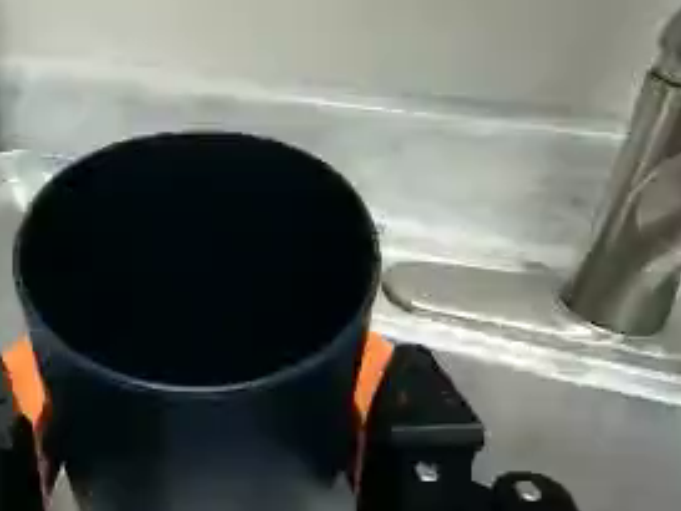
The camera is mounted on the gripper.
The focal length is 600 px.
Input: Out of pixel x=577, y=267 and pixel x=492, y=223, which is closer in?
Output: Pixel x=577, y=267.
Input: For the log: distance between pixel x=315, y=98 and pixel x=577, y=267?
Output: The distance is about 20.6 centimetres.
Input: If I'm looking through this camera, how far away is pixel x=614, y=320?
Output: Close to 39.2 centimetres.
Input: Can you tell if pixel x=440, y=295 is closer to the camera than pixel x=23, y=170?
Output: yes
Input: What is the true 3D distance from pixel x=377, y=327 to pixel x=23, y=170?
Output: Somewhere around 33.6 centimetres.
